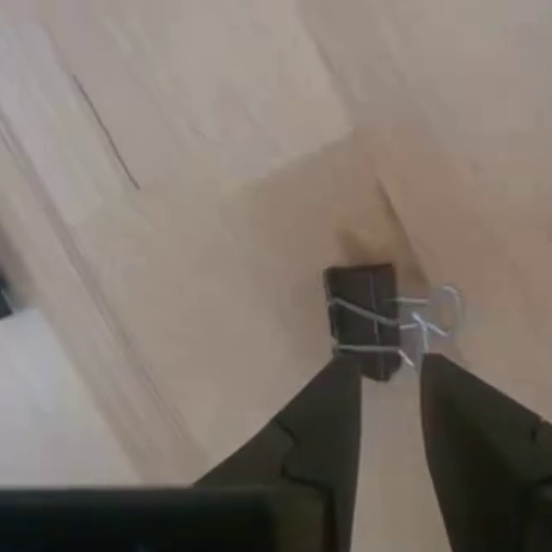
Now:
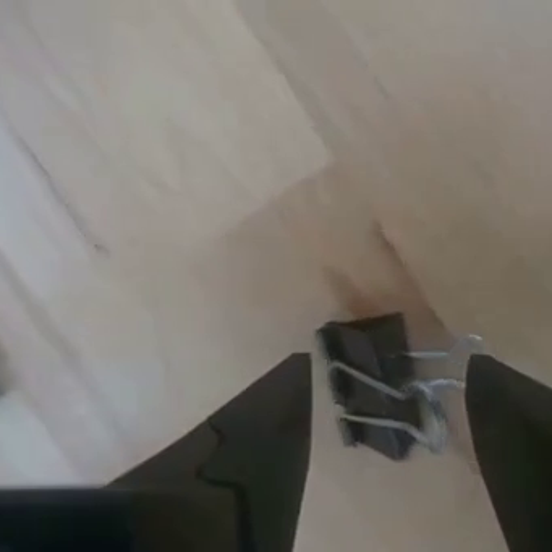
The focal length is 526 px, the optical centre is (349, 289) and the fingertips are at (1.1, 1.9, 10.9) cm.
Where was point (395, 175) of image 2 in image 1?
[401, 150]
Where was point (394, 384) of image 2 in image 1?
[386, 315]
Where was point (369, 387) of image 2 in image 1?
[364, 318]
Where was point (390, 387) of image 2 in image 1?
[383, 317]
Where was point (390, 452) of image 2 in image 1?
[376, 375]
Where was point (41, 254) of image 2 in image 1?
[77, 183]
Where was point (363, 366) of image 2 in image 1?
[360, 302]
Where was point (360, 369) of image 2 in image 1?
[357, 304]
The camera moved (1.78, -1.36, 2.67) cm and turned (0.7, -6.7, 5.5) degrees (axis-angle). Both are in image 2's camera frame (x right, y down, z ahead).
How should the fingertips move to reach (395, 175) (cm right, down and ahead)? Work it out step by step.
Same point in image 1: (401, 150)
Lens distortion: small
Corrected for the turn = (401, 150) rotated by (-0.7, 6.7, -5.5) degrees = (450, 147)
Parallax in x = 450 - 395 = 55 px
Pixels from centre = 450 - 349 = 101 px
Depth = (focal length * move right - pixels from centre * move ahead) / parallax = (526 * 1.78 - 101 * 2.67) / 55 = (936.28 - 269.67) / 55 = 666.61 / 55 = 12.1 cm
Right of the camera = (x - centre x) * depth / focal length = (395 - 349) * 12.1 / 526 = 1.1 cm
Down from the camera = (y - centre y) * depth / focal length = (175 - 289) * 12.1 / 526 = -2.6 cm
From the fingertips = (right, down, depth) - fingertips = (1.1, -2.6, 12.1) - (1.1, 1.9, 10.9) = (0.0, -4.5, 1.2) cm
Between the fingers? no
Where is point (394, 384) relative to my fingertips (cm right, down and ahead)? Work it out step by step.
Same point in image 1: (386, 315)
Lens distortion: small
Corrected for the turn = (386, 315) rotated by (-0.7, 6.7, -5.5) degrees = (451, 315)
Parallax in y = 315 - 384 = -69 px
Pixels from centre = 315 - 289 = 26 px
Depth = (focal length * move down - pixels from centre * move ahead) / parallax = (526 * (-1.36) - 26 * 2.67) / (-69) = (-715.36 - 69.42) / (-69) = -784.78 / (-69) = 11.4 cm
Right of the camera = (x - centre x) * depth / focal length = (394 - 349) * 11.4 / 526 = 1.0 cm
Down from the camera = (y - centre y) * depth / focal length = (384 - 289) * 11.4 / 526 = 2.1 cm
From the fingertips = (right, down, depth) - fingertips = (1.0, 2.1, 11.4) - (1.1, 1.9, 10.9) = (-0.1, 0.2, 0.5) cm
Between the fingers? yes
